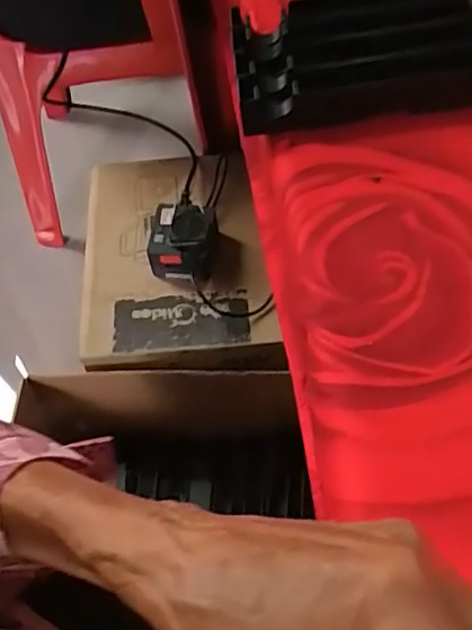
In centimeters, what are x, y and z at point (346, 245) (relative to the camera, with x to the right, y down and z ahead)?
(6.5, -4.1, 37.7)

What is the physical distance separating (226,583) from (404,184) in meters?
0.29

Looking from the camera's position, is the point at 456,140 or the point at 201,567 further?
the point at 456,140

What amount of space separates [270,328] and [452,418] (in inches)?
17.73

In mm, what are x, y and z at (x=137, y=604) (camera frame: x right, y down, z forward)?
(-33, 97, 203)

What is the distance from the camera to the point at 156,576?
0.20m

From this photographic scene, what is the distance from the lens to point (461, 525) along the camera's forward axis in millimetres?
278

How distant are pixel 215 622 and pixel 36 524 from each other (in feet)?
0.31

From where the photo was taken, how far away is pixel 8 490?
255 millimetres

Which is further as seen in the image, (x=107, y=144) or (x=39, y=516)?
(x=107, y=144)

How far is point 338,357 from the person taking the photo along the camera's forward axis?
0.34 meters

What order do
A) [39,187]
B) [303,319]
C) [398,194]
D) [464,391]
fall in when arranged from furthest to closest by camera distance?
[39,187], [398,194], [303,319], [464,391]

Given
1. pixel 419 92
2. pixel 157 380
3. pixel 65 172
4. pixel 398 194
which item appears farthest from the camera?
pixel 65 172

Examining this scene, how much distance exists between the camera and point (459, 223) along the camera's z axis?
38.3 centimetres

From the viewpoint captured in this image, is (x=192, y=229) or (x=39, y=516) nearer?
(x=39, y=516)

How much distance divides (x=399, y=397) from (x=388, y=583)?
0.502 ft

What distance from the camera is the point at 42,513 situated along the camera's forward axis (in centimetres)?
24.0

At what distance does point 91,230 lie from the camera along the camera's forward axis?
2.889ft

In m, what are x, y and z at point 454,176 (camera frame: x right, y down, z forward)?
(0.136, -0.086, 0.402)

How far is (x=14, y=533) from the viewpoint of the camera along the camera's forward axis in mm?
254

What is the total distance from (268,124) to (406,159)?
0.314 feet

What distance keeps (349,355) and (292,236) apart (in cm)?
9.5

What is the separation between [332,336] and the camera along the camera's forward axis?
0.34 metres
